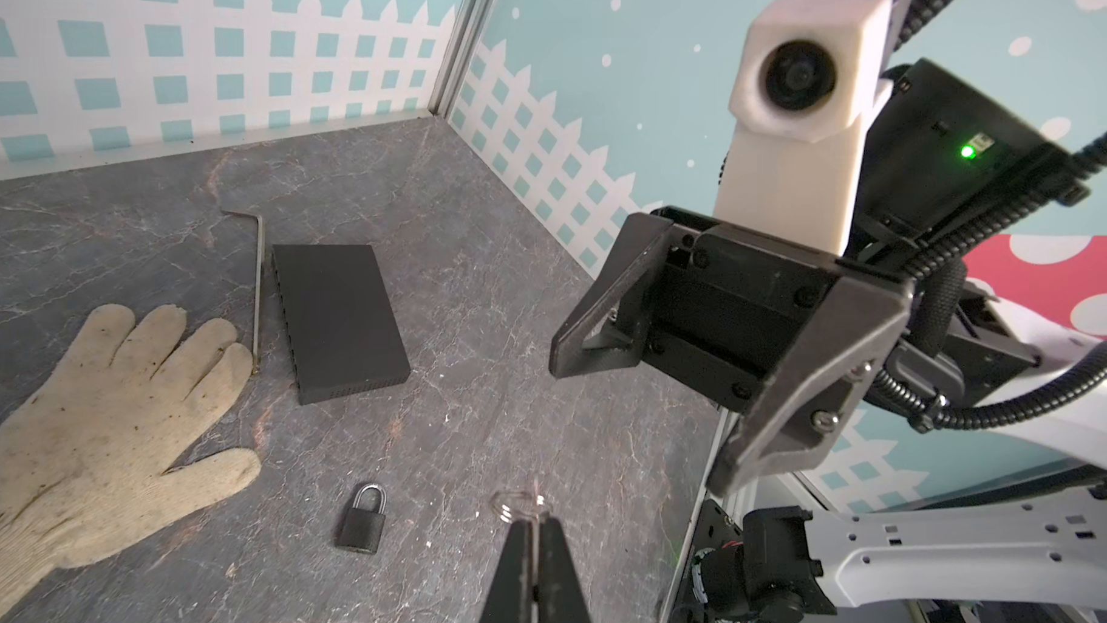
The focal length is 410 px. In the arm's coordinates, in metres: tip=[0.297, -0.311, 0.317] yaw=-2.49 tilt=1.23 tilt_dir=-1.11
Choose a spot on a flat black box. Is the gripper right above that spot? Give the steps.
Flat black box: pixel (335, 320)
Going straight down, the gripper lands at: (528, 548)
Gap right in the picture ≈ -0.072 m
Gap up in the picture ≈ 0.241 m
Picture right, in the arm's axes = (cos(yaw), sin(yaw)) = (cos(-2.49), sin(-2.49)) = (-0.795, -0.606)
Picture up, in the arm's axes = (-sin(yaw), cos(yaw)) = (0.606, -0.795)
Move = gap right · picture right + gap up · picture up = -0.072 · (-0.795, -0.606) + 0.241 · (0.606, -0.795) = (0.203, -0.148) m
Goal = tip + move = (0.297, -0.311) + (0.203, -0.148) = (0.500, -0.459) m
Distance to move = √(0.203² + (-0.148)²) = 0.251 m
Lined up (within 0.02 m)? 0.251 ≥ 0.02, so no
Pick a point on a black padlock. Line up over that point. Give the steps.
Black padlock: pixel (363, 521)
Going straight down, the gripper lands at: (528, 548)
Gap right in the picture ≈ 0.000 m
Gap up in the picture ≈ 0.079 m
Picture right, in the arm's axes = (cos(yaw), sin(yaw)) = (cos(-2.49), sin(-2.49)) = (-0.795, -0.606)
Picture up, in the arm's axes = (-sin(yaw), cos(yaw)) = (0.606, -0.795)
Move = gap right · picture right + gap up · picture up = 0.000 · (-0.795, -0.606) + 0.079 · (0.606, -0.795) = (0.048, -0.063) m
Goal = tip + move = (0.297, -0.311) + (0.048, -0.063) = (0.345, -0.374) m
Distance to move = √(0.048² + (-0.063)²) = 0.079 m
Lined up before moving (within 0.02 m)? 0.079 ≥ 0.02, so no
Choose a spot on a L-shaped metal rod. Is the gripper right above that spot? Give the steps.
L-shaped metal rod: pixel (258, 287)
Going straight down, the gripper lands at: (528, 548)
Gap right in the picture ≈ -0.148 m
Gap up in the picture ≈ 0.265 m
Picture right, in the arm's axes = (cos(yaw), sin(yaw)) = (cos(-2.49), sin(-2.49)) = (-0.795, -0.606)
Picture up, in the arm's axes = (-sin(yaw), cos(yaw)) = (0.606, -0.795)
Move = gap right · picture right + gap up · picture up = -0.148 · (-0.795, -0.606) + 0.265 · (0.606, -0.795) = (0.278, -0.121) m
Goal = tip + move = (0.297, -0.311) + (0.278, -0.121) = (0.575, -0.432) m
Distance to move = √(0.278² + (-0.121)²) = 0.303 m
Lined up (within 0.02 m)? 0.303 ≥ 0.02, so no
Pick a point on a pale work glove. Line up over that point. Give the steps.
Pale work glove: pixel (92, 426)
Going straight down, the gripper lands at: (528, 548)
Gap right in the picture ≈ -0.197 m
Gap up in the picture ≈ 0.115 m
Picture right, in the arm's axes = (cos(yaw), sin(yaw)) = (cos(-2.49), sin(-2.49)) = (-0.795, -0.606)
Picture up, in the arm's axes = (-sin(yaw), cos(yaw)) = (0.606, -0.795)
Move = gap right · picture right + gap up · picture up = -0.197 · (-0.795, -0.606) + 0.115 · (0.606, -0.795) = (0.226, 0.028) m
Goal = tip + move = (0.297, -0.311) + (0.226, 0.028) = (0.523, -0.283) m
Distance to move = √(0.226² + 0.028²) = 0.228 m
Lined up before moving (within 0.02 m)? 0.228 ≥ 0.02, so no
